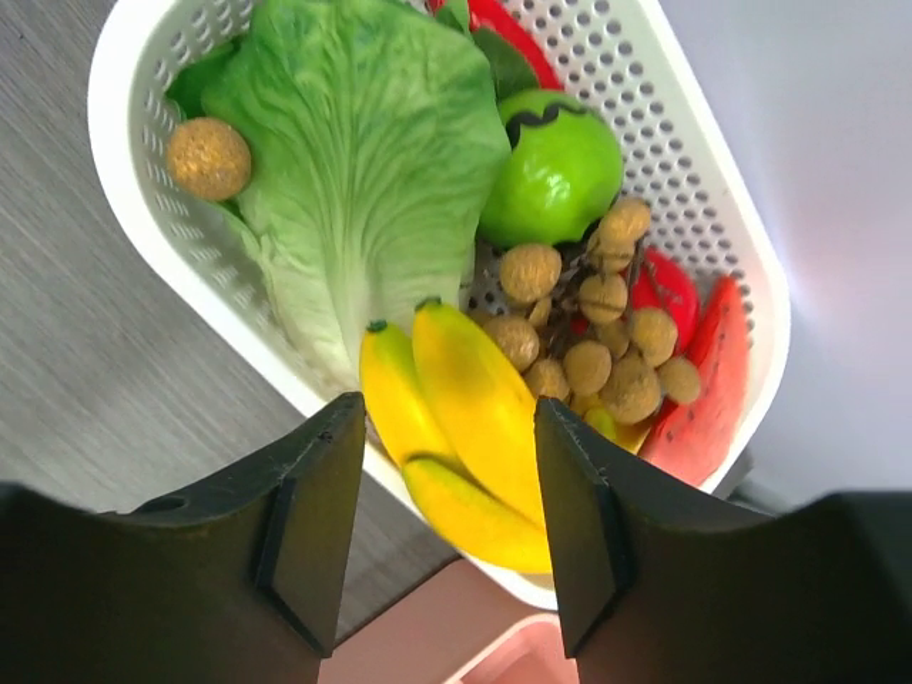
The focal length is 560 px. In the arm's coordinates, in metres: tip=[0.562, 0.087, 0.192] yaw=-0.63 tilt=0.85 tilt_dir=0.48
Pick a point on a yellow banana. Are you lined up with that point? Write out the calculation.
Yellow banana: pixel (401, 413)
Where the gripper would land if lowered vertically: (369, 366)
Error right in the picture ~ 0.010 m
Error up in the picture ~ -0.017 m
Picture right, in the arm's axes = (cos(yaw), sin(yaw)) = (cos(-0.63), sin(-0.63)) = (0.808, -0.589)
Picture up, in the arm's axes = (-sin(yaw), cos(yaw)) = (0.589, 0.808)
Move = error right * picture right + error up * picture up = 0.010 * (0.808, -0.589) + (-0.017) * (0.589, 0.808) = (-0.002, -0.020) m
New position = tip + move = (0.562, 0.087) + (-0.002, -0.020) = (0.560, 0.067) m
Distance to move = sqrt((-0.002)**2 + (-0.020)**2) = 0.02010 m
Lined up (within 0.02 m)? 0.02010 >= 0.02, so no
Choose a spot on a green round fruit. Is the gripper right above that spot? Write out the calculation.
Green round fruit: pixel (562, 177)
Where the gripper would land if lowered vertically: (369, 366)
Error right in the picture ~ 0.093 m
Error up in the picture ~ 0.078 m
Picture right, in the arm's axes = (cos(yaw), sin(yaw)) = (cos(-0.63), sin(-0.63)) = (0.808, -0.589)
Picture up, in the arm's axes = (-sin(yaw), cos(yaw)) = (0.589, 0.808)
Move = error right * picture right + error up * picture up = 0.093 * (0.808, -0.589) + 0.078 * (0.589, 0.808) = (0.121, 0.008) m
New position = tip + move = (0.562, 0.087) + (0.121, 0.008) = (0.683, 0.095) m
Distance to move = sqrt(0.121**2 + 0.008**2) = 0.121 m
Lined up (within 0.02 m)? 0.121 >= 0.02, so no
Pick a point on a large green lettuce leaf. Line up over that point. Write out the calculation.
Large green lettuce leaf: pixel (359, 100)
Where the gripper would land if lowered vertically: (369, 366)
Error right in the picture ~ -0.002 m
Error up in the picture ~ 0.095 m
Picture right, in the arm's axes = (cos(yaw), sin(yaw)) = (cos(-0.63), sin(-0.63)) = (0.808, -0.589)
Picture up, in the arm's axes = (-sin(yaw), cos(yaw)) = (0.589, 0.808)
Move = error right * picture right + error up * picture up = -0.002 * (0.808, -0.589) + 0.095 * (0.589, 0.808) = (0.054, 0.078) m
New position = tip + move = (0.562, 0.087) + (0.054, 0.078) = (0.616, 0.165) m
Distance to move = sqrt(0.054**2 + 0.078**2) = 0.095 m
Lined up before the move (within 0.02 m)? 0.095 >= 0.02, so no
